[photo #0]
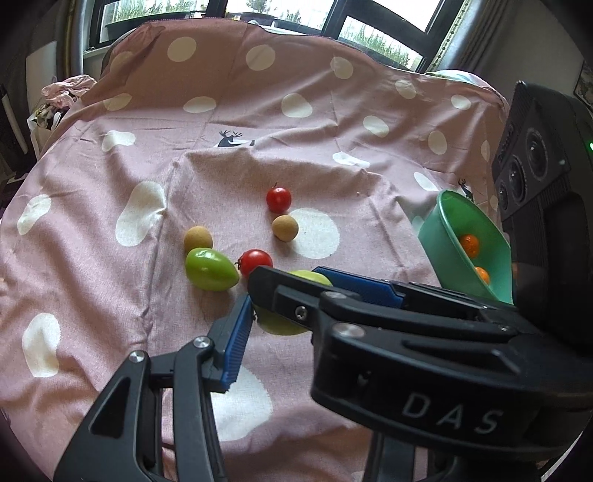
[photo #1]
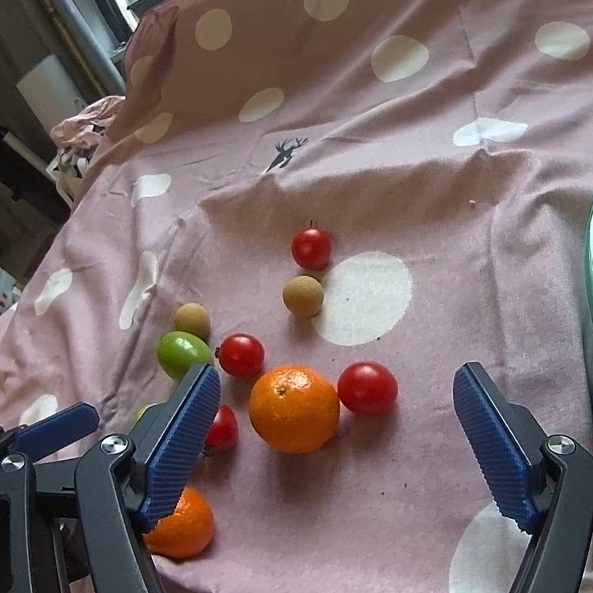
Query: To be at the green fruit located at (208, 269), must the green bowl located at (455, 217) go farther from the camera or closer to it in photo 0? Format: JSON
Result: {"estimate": "closer"}
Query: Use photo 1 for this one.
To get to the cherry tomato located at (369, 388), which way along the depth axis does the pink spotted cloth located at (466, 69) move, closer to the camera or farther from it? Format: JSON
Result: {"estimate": "closer"}
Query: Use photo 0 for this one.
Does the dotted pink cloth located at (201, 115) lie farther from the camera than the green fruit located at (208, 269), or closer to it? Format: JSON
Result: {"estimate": "farther"}
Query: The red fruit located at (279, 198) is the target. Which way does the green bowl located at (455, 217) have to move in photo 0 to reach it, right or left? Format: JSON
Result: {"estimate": "left"}
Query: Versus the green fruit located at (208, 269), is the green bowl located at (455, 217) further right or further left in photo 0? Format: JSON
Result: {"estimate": "right"}
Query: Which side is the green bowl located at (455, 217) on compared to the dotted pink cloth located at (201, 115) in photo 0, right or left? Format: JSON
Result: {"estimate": "right"}
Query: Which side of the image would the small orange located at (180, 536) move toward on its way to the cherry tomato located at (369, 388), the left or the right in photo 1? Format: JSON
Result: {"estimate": "right"}
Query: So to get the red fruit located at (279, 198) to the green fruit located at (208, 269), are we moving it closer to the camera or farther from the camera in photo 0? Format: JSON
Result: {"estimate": "closer"}
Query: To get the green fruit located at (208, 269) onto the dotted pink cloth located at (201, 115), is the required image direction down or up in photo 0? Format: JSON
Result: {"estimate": "up"}
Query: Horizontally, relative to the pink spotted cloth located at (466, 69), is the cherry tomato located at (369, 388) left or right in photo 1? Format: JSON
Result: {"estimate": "left"}
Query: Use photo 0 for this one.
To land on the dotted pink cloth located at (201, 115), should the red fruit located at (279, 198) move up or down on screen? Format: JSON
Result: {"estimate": "up"}
